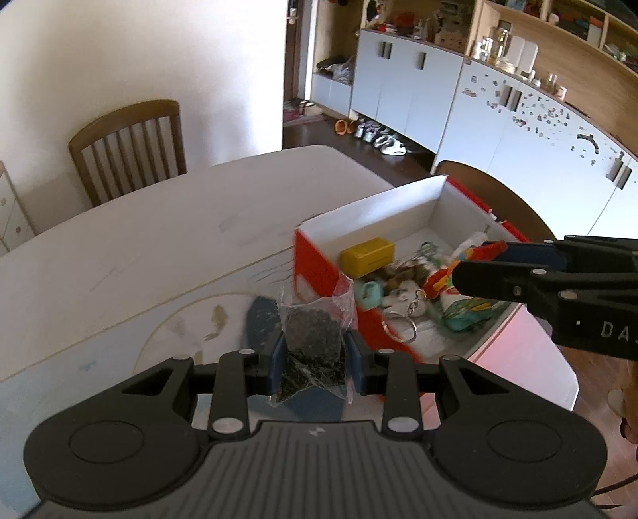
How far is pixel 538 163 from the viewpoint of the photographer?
1.364 metres

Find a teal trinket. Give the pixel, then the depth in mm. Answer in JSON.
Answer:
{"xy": [370, 294], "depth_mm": 369}

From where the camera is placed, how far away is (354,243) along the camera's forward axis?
0.402 m

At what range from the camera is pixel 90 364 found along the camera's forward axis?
0.283 meters

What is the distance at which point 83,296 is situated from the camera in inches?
13.60

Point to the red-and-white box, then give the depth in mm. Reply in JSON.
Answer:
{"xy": [319, 268], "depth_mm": 302}

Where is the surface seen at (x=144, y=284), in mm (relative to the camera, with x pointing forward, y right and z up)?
(375, -245, -26)

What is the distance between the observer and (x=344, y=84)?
2.400 meters

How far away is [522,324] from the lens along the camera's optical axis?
1.247 ft

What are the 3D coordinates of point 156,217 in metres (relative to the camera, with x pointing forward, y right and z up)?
(0.467, -0.281, 0.084)

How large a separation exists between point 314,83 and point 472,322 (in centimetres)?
309.1

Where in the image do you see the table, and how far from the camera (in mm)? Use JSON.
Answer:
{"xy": [160, 248], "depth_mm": 423}

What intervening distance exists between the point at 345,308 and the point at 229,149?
4.410ft

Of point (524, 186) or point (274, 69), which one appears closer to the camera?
point (274, 69)

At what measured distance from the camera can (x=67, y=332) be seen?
30.4cm

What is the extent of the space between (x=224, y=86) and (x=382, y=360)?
1.306m

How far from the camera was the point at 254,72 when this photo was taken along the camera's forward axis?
42.68 inches

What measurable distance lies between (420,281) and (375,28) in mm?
2586

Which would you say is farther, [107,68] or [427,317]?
[107,68]

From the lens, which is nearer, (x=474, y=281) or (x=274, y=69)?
(x=474, y=281)
